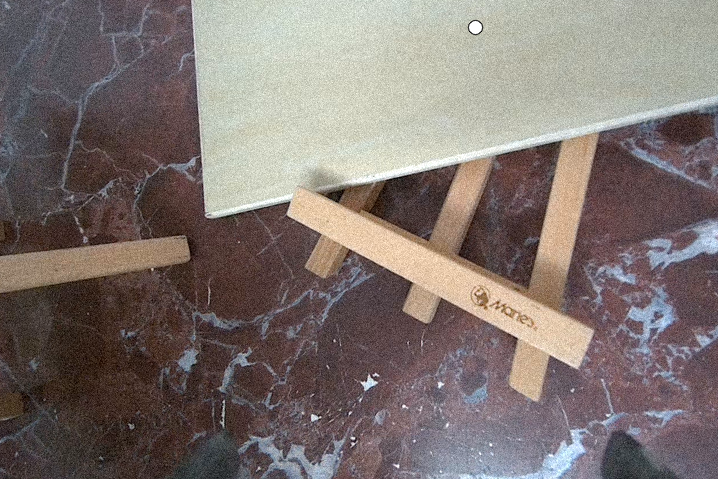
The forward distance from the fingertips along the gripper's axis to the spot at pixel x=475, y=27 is 199 mm.
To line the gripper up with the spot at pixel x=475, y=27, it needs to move 33 mm right.
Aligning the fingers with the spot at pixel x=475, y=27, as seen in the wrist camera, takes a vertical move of 83 mm up.
